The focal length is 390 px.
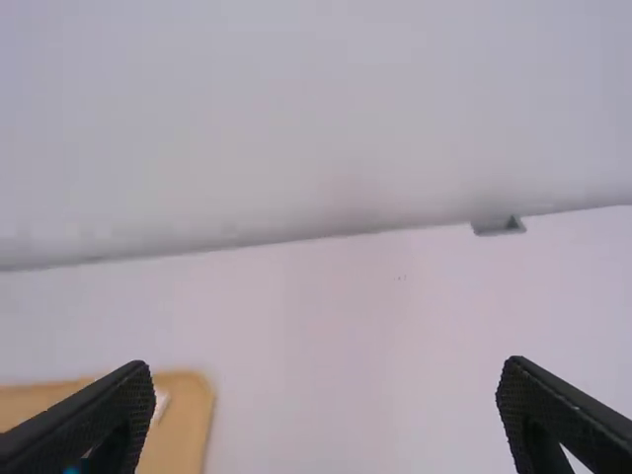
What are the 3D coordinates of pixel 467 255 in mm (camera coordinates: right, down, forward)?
(178, 18, 479)

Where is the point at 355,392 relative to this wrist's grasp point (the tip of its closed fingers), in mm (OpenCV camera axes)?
(29, 107, 264)

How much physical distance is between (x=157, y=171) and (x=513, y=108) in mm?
441

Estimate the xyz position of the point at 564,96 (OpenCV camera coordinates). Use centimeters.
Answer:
(27.9, -16.8, 44.4)

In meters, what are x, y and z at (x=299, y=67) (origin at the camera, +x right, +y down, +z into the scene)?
(-0.027, -0.186, 0.413)

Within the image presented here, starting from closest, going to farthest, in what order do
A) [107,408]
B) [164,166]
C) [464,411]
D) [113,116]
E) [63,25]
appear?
[107,408], [464,411], [63,25], [113,116], [164,166]

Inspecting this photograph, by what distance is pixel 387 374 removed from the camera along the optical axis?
14.56 inches

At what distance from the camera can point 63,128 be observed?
0.44 m

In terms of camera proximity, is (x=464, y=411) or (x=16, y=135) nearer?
(x=464, y=411)

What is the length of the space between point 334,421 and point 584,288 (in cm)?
30.9

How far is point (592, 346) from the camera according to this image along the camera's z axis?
0.37 m

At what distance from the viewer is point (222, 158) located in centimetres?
47.7

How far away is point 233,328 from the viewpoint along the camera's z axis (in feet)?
1.41

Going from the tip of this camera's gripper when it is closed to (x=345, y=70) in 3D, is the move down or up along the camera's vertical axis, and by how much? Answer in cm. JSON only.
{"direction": "up", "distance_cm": 21.9}

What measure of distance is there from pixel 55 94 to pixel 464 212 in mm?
524

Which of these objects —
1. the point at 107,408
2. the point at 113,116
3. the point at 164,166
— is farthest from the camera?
the point at 164,166

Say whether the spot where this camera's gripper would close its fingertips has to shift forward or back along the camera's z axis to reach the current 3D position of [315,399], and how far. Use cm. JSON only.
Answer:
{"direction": "forward", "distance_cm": 26.3}

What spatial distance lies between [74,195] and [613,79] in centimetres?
67.1

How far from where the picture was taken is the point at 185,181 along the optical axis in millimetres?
495

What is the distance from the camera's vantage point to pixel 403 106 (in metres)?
0.44

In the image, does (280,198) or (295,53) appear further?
(280,198)

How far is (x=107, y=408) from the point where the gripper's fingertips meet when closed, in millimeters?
48

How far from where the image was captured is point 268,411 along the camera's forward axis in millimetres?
354

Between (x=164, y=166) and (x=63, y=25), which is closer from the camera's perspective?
(x=63, y=25)

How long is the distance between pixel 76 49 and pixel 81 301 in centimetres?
29.4

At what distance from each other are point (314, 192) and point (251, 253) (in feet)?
0.39

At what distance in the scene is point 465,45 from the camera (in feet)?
1.33
